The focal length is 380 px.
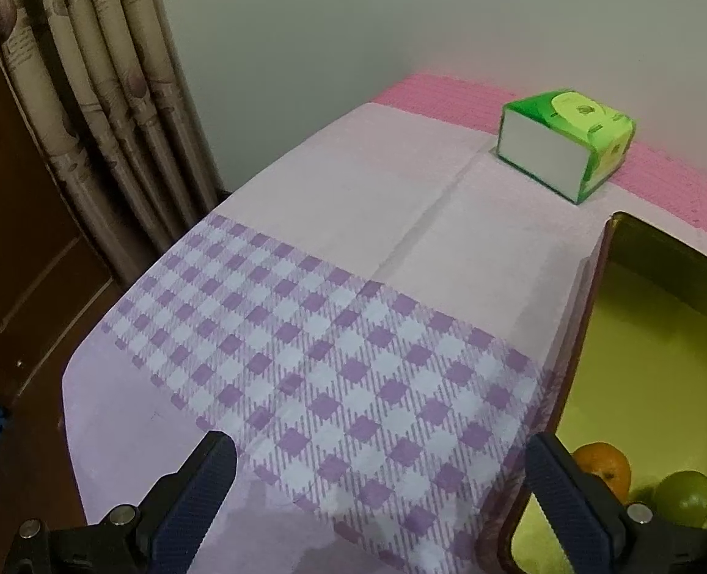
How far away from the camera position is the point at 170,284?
10.52 inches

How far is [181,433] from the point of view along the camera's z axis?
0.628 feet

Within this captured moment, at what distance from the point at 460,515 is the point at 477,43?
1.793ft

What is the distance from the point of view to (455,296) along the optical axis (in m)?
0.234

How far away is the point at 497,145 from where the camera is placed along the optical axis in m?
0.332

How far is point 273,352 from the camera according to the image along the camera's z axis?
221mm

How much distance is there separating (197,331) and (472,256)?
19.5 cm

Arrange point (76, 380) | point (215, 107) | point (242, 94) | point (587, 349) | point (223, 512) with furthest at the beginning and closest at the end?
point (215, 107) → point (242, 94) → point (76, 380) → point (587, 349) → point (223, 512)

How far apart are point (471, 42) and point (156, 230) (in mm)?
907

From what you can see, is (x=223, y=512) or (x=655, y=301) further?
(x=655, y=301)

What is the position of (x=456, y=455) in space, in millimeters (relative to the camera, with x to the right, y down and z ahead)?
(51, 83, 170)

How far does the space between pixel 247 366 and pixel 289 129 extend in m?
0.694

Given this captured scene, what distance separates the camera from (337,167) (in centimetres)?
34.4

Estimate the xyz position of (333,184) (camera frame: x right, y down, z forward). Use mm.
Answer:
(-18, -91, 325)

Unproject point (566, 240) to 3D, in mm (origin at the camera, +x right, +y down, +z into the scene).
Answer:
(165, -41, 261)

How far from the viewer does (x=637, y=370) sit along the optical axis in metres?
0.184

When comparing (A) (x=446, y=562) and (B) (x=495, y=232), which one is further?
(B) (x=495, y=232)

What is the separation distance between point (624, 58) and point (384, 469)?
51.6cm

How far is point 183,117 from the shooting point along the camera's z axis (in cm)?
88.4

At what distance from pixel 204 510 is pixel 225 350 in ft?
0.496

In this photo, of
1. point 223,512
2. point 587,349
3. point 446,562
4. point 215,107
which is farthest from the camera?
point 215,107

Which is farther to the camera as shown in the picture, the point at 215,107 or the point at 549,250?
the point at 215,107

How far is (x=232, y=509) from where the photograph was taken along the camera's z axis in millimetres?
162
